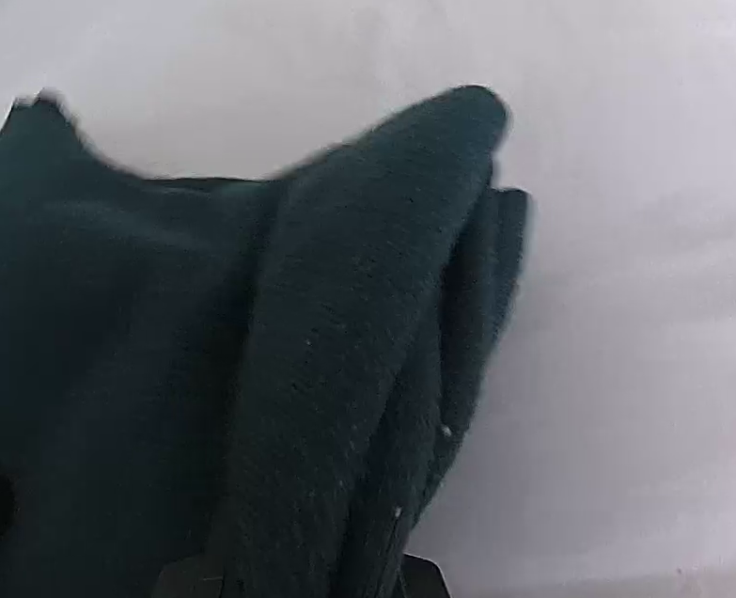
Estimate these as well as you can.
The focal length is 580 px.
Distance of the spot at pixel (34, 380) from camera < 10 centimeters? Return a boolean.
false
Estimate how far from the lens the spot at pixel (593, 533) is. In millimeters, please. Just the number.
147
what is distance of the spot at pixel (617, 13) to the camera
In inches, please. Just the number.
10.9
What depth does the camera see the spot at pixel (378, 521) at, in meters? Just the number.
0.089
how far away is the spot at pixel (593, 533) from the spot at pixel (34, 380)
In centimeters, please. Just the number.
20.7
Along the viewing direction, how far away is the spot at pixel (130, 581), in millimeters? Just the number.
152
